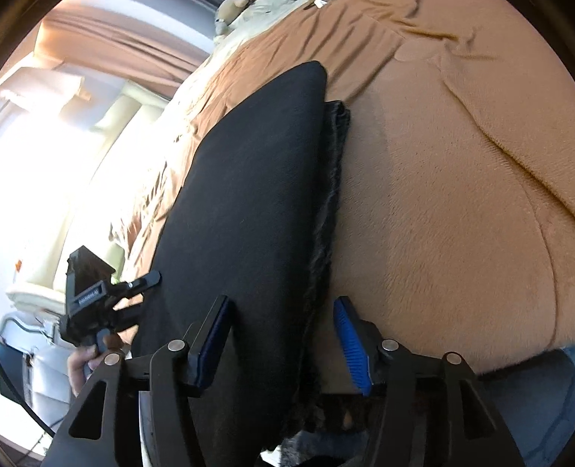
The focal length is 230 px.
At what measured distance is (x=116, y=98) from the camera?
3.542 ft

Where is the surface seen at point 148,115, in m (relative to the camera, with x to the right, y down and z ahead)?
(-0.871, -0.759, 1.194)

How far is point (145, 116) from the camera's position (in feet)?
3.875

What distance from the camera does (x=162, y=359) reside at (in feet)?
0.213

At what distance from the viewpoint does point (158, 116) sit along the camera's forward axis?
122.7cm

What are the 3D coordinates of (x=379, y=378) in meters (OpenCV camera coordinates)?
(0.031, 0.047, 0.064)

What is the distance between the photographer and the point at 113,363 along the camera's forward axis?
5.8 cm

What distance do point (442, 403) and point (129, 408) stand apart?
0.101 metres

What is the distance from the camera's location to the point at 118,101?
1.077 m

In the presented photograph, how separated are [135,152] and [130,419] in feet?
4.809

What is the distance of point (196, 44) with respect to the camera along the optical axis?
98.4cm

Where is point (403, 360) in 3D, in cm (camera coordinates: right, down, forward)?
(4.2, 4.5, 6.8)

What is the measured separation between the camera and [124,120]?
1.094 meters

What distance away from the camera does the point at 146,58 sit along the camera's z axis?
0.981 metres
